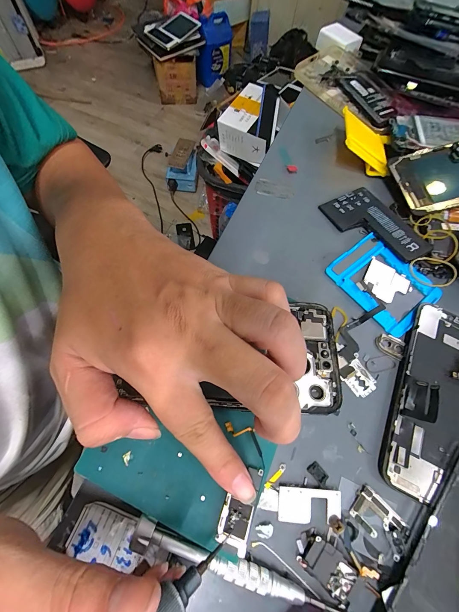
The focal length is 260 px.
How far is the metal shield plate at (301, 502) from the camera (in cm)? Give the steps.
Edges: (278, 504), (341, 508)
Physical size ≈ 4.0 cm
Size in pixels = √((341 - 278)² + (508 - 504)²) = 63 px
Depth = focal length × physical size / size in pixels = 260 × 4.0 / 63 = 16.5 cm
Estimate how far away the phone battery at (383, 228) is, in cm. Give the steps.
Edges: (336, 198), (411, 261)
Physical size ≈ 9.5 cm
Size in pixels = √((411 - 336)² + (261 - 198)²) = 98 px
Depth = focal length × physical size / size in pixels = 260 × 9.5 / 98 = 25.2 cm
